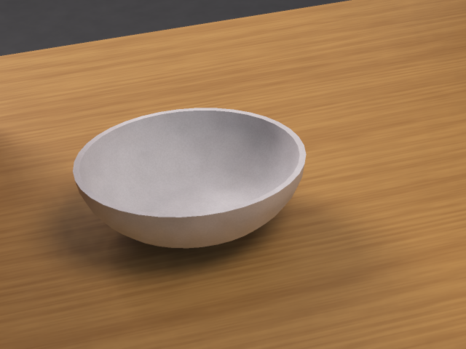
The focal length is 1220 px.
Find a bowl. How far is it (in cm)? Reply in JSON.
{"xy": [190, 175], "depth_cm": 62.5}
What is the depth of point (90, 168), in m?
0.60
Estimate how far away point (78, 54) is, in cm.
79.2
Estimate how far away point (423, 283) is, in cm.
53.8
